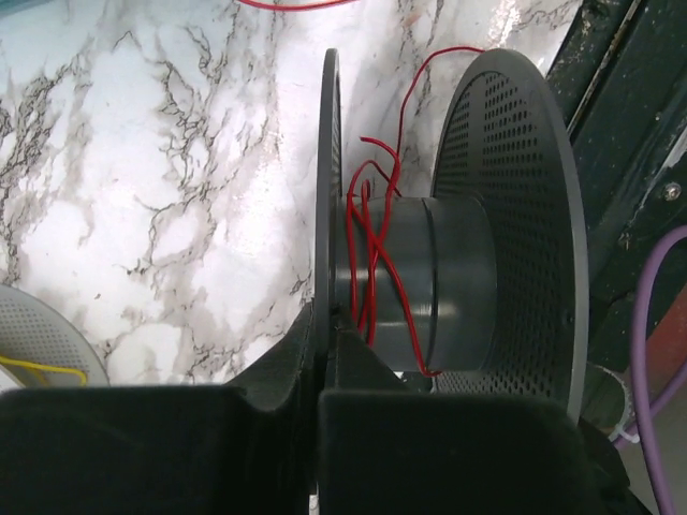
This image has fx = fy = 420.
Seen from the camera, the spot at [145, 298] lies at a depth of 31.3 centimetres.
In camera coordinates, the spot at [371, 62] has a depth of 26.0 centimetres.
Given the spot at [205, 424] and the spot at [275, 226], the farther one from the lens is the spot at [275, 226].
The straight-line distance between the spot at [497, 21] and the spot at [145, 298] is 30.3 centimetres.
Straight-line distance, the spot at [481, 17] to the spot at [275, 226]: 18.5 centimetres.
